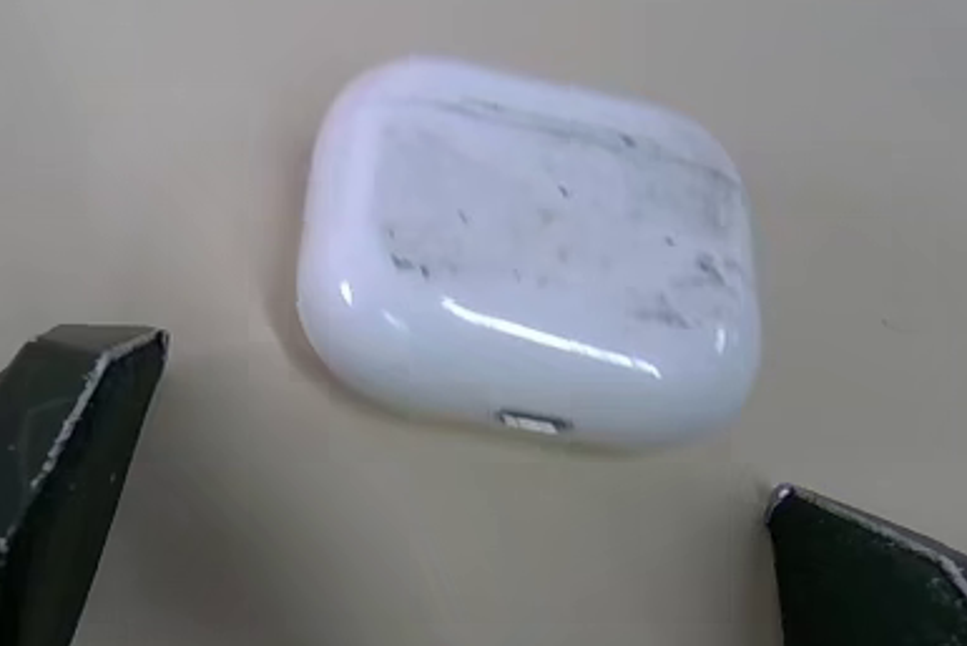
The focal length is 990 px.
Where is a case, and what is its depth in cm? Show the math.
Position in the image: (528, 245)
Opposite edges: (303, 218), (757, 291)
Size in the image = √((757 - 303)² + (291 - 218)²) = 460 px
Physical size ≈ 4.5 cm
Depth = focal length × physical size / size in the image = 990 × 4.5 / 460 = 9.7 cm
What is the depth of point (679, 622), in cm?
10.1
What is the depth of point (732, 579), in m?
0.10
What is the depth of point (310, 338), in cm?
9.5
